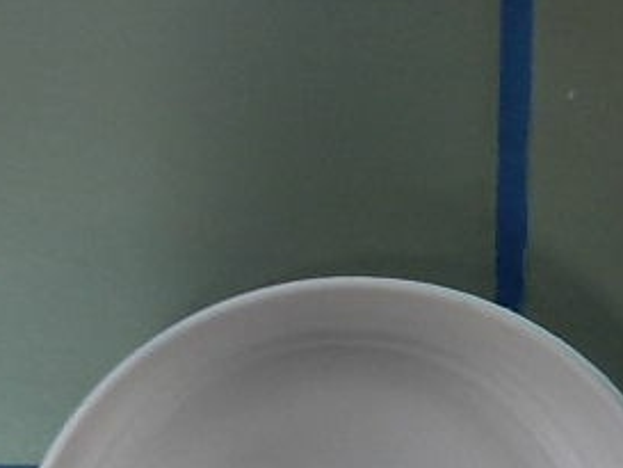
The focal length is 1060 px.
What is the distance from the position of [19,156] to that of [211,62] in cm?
7.0

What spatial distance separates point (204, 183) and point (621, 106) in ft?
0.453

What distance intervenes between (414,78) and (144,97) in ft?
0.288

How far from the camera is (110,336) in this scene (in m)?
0.351

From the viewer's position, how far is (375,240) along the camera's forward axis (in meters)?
0.350

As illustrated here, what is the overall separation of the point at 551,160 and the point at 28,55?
17.4 cm

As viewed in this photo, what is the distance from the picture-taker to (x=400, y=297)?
33.1 cm

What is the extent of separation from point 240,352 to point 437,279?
0.230 feet

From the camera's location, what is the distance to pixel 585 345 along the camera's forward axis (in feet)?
1.153

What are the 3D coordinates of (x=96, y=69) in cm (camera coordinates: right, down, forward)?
(-7.0, -5.3, 34.8)

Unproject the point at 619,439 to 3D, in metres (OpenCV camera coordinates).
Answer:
(0.099, 0.066, 0.340)

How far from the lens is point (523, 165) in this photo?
350mm

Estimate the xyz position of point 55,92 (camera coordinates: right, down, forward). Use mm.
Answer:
(-84, -46, 348)

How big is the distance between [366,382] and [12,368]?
119 millimetres

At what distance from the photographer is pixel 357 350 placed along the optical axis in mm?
341

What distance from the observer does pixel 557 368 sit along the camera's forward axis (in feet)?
1.105

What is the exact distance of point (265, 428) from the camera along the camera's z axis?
0.344 m

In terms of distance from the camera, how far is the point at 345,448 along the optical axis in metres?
0.346
